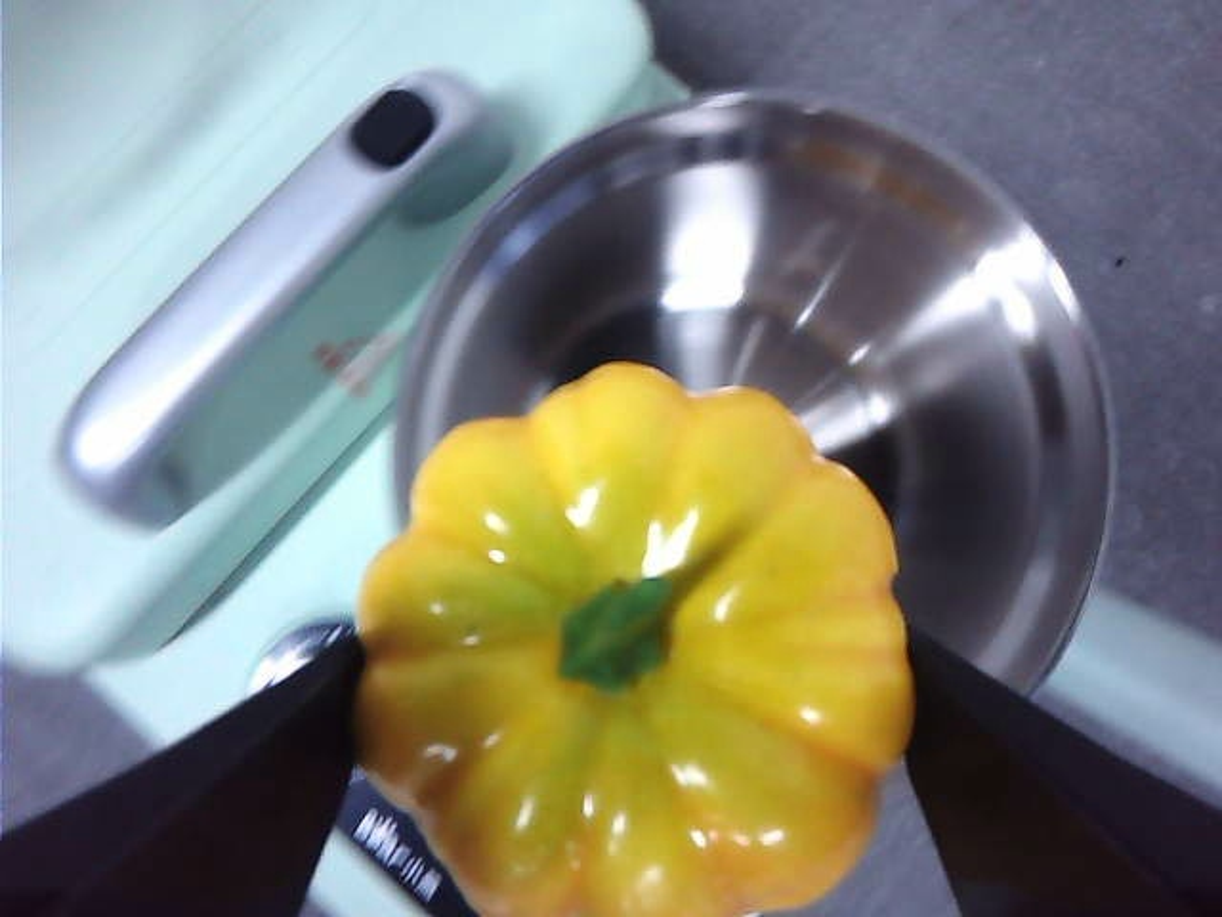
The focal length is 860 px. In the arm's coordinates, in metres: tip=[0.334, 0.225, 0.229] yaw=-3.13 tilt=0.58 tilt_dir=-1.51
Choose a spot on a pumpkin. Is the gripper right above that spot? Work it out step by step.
Pumpkin: at (642, 660)
Going straight down, the gripper lands at: (633, 662)
Error right in the image ~ 0.002 m
Error up in the image ~ 0.000 m
Image right, in the arm's axes = (cos(yaw), sin(yaw)) = (cos(-3.13), sin(-3.13)) = (-1.000, -0.012)
Image up, in the arm's axes = (-sin(yaw), cos(yaw)) = (0.012, -1.000)
Move = error right * image right + error up * image up = 0.002 * (-1.000, -0.012) + 0.000 * (0.012, -1.000) = (-0.002, 0.000) m
Target = tip + move = (0.334, 0.225) + (-0.002, 0.000) = (0.332, 0.225) m
Distance to move = sqrt((-0.002)**2 + 0.000**2) = 0.002 m
Lined up (within 0.02 m)? 0.002 < 0.02, so yes
